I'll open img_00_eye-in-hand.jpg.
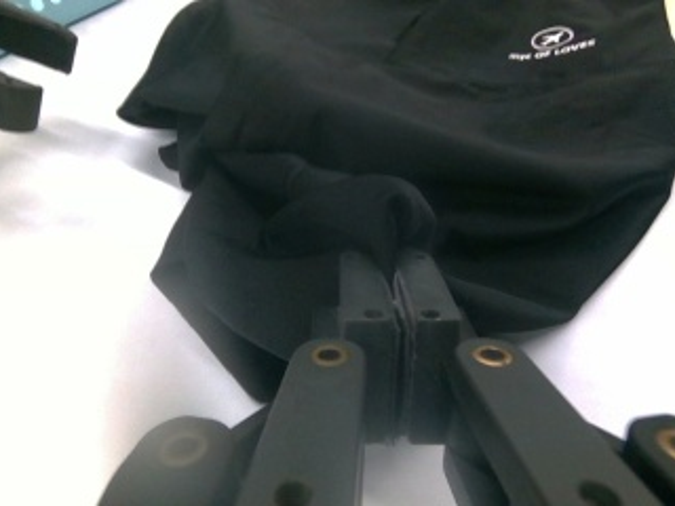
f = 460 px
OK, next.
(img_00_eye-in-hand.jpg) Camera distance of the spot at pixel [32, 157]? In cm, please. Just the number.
26.2

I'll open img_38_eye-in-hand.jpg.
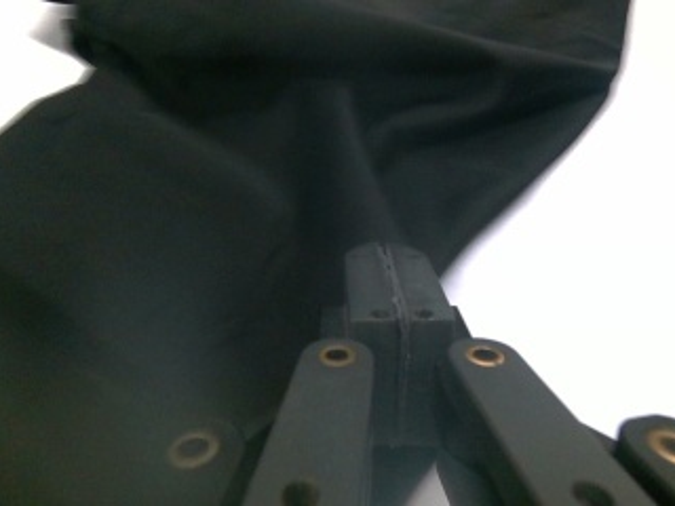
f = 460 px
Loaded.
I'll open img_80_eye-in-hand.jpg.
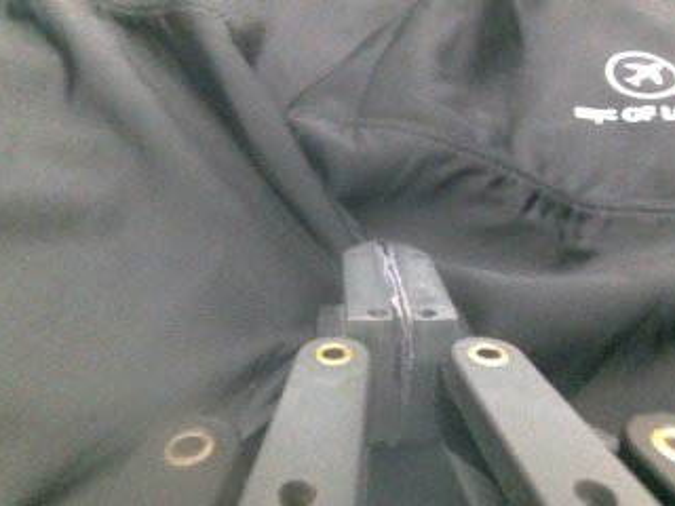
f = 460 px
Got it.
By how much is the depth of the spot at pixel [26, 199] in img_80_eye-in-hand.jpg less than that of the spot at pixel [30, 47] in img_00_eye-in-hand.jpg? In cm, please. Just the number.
12.4

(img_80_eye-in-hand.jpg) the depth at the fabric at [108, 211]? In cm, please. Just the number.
12.2

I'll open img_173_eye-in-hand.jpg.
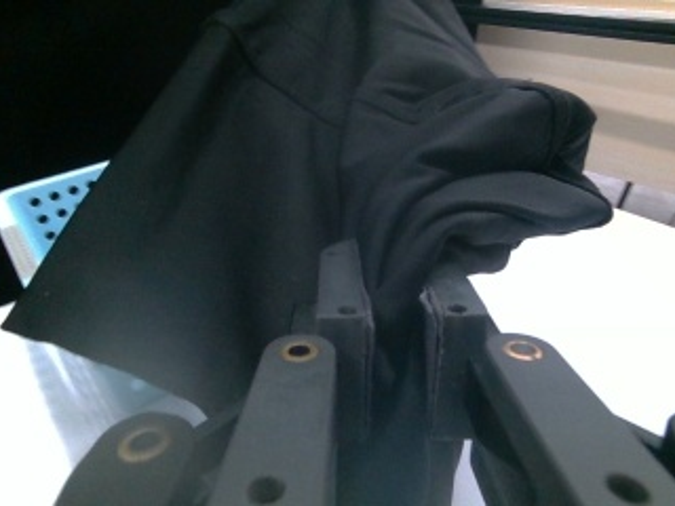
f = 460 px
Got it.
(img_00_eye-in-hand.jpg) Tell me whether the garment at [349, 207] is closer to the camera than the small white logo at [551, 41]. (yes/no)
yes

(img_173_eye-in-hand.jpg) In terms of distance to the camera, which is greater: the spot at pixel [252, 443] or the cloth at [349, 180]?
cloth at [349, 180]

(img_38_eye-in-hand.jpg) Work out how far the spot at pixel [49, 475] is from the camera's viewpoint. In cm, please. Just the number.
9.6

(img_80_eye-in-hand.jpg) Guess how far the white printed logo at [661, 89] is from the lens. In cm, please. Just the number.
16.2

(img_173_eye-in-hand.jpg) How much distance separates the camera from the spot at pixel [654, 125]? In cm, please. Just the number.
128.2

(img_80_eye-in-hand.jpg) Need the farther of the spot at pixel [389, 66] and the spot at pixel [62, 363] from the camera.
spot at pixel [389, 66]

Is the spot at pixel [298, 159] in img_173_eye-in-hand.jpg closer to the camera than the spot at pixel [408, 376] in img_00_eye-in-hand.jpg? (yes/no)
no

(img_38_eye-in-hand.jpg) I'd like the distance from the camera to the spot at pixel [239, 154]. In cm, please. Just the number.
17.1

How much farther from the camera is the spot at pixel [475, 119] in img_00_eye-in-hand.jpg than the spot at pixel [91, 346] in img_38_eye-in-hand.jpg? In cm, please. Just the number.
10.0

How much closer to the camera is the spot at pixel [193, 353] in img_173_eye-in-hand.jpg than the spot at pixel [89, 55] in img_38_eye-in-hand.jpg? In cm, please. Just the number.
3.2

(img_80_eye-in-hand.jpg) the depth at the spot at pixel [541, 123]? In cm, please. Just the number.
15.1

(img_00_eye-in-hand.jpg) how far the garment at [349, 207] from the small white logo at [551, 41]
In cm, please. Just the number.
21.2

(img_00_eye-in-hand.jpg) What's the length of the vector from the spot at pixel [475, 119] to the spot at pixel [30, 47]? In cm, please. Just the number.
23.2

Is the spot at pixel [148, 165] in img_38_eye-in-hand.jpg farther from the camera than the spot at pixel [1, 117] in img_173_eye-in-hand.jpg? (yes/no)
no

